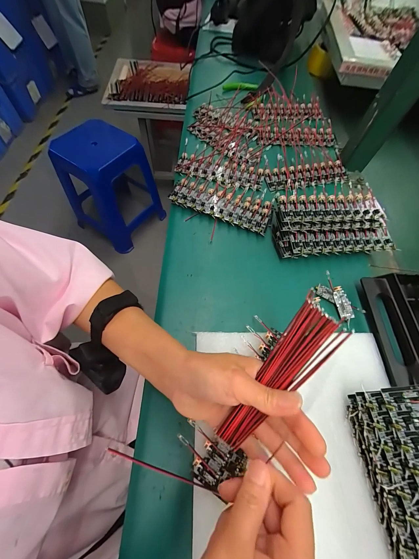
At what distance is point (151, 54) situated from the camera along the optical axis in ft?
5.035

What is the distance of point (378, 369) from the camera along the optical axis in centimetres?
25.9

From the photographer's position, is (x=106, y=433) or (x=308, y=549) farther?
(x=106, y=433)

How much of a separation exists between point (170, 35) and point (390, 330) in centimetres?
178.4

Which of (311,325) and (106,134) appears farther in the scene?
(106,134)

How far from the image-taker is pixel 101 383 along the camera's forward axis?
239mm

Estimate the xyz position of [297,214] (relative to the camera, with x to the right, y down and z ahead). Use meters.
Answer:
(0.125, -0.092, 0.318)

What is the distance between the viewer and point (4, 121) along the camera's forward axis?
1.484 meters

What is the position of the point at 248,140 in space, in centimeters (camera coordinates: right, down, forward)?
(7.6, -27.3, 43.8)

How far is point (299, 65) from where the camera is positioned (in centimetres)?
60.3

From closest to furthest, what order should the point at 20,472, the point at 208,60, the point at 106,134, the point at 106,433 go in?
the point at 20,472, the point at 106,433, the point at 208,60, the point at 106,134

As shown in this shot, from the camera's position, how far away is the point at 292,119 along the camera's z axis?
49.1 centimetres

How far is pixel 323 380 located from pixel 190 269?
210mm

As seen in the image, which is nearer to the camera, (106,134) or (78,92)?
(106,134)

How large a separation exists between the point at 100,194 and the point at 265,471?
1.062m

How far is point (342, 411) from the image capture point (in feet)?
0.774

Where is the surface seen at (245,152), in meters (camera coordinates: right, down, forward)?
(0.068, -0.242, 0.424)

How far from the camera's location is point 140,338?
21.7cm

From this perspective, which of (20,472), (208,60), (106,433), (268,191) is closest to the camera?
(20,472)

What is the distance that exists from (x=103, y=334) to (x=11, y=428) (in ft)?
0.309

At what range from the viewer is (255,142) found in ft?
1.442

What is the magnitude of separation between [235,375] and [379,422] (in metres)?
0.154

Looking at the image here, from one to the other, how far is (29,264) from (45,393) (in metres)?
0.121
